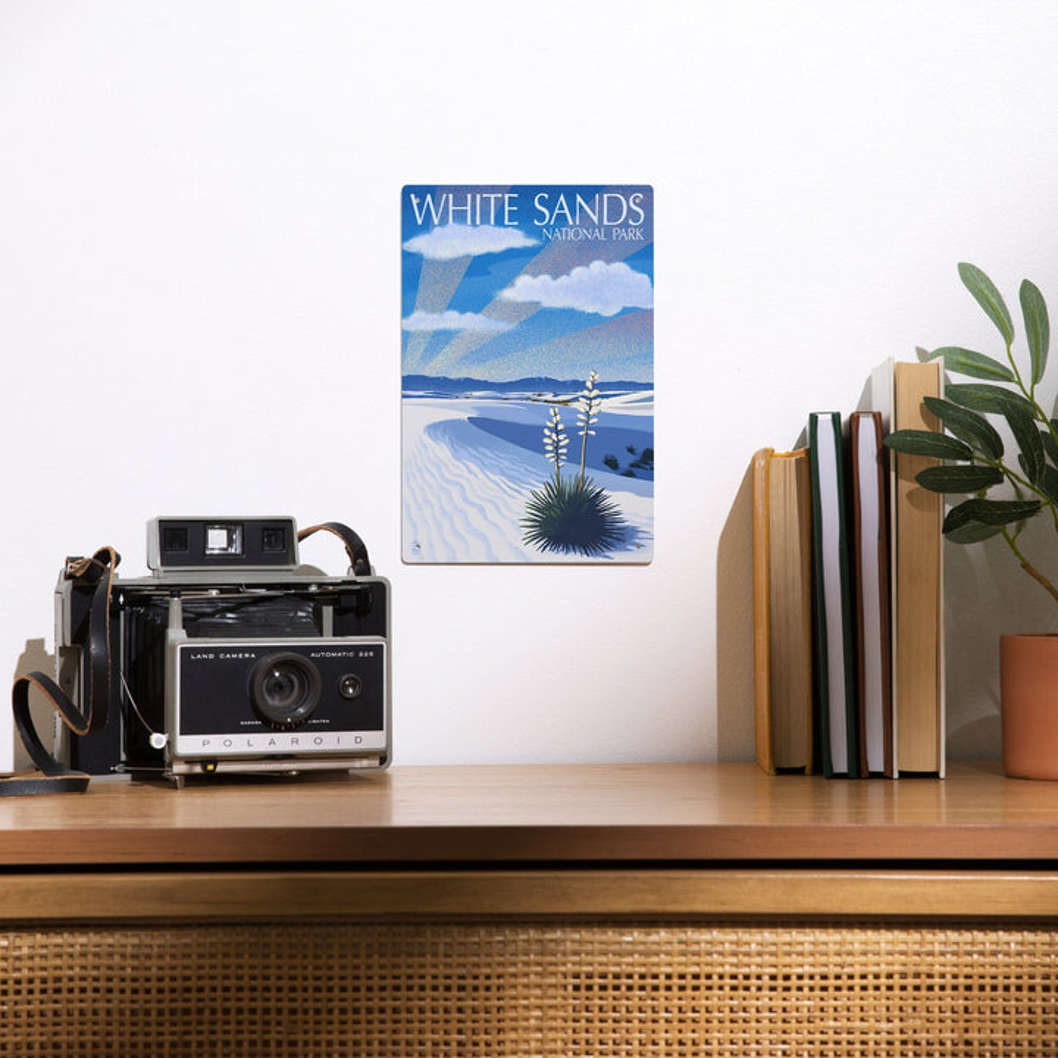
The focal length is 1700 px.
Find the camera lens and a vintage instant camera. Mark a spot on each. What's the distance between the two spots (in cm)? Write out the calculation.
Camera lens: at (284, 689), depth ≈ 94.3 cm
Vintage instant camera: at (232, 656), depth ≈ 93.3 cm
Difference in the image plane ≈ 3.3 cm
Depth difference = 94.3 − 93.3 = 1.0 cm
Total distance = √(difference in the image plane² + depth difference²) = √(3.3² + 1.0²) = 3.4 cm
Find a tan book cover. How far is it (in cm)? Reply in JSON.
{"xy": [782, 610], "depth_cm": 100.0}
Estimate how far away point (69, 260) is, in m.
1.07
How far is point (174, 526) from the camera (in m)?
0.98
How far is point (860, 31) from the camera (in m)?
1.08
